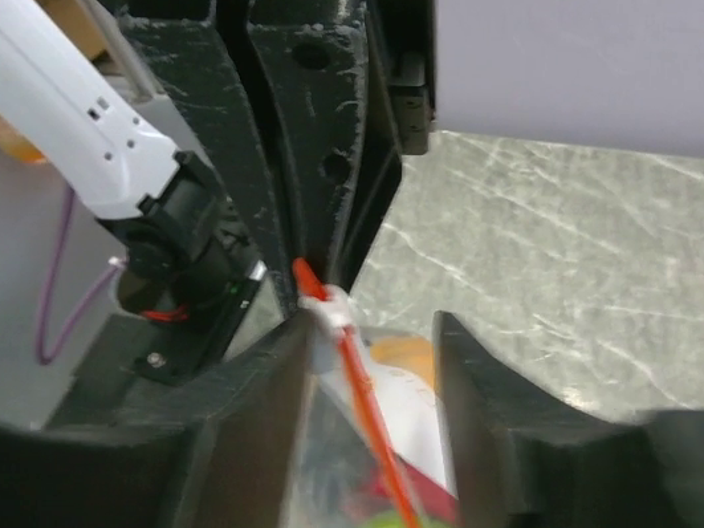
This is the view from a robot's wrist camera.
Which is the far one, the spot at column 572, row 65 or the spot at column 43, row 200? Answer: The spot at column 43, row 200
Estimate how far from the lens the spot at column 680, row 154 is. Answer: 531 millimetres
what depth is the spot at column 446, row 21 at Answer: 516 millimetres
